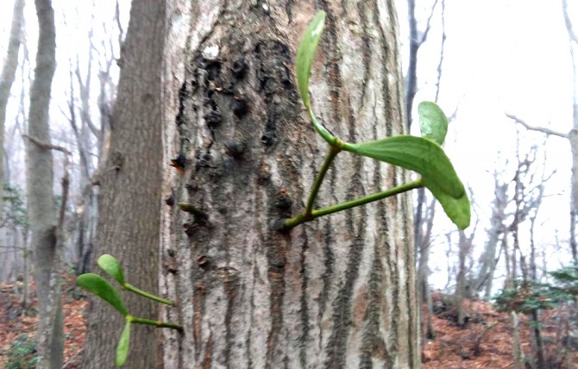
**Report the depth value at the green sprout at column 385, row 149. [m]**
About 0.359 m

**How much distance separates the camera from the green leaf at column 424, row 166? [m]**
About 0.359 m

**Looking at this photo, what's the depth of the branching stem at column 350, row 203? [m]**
About 0.388 m

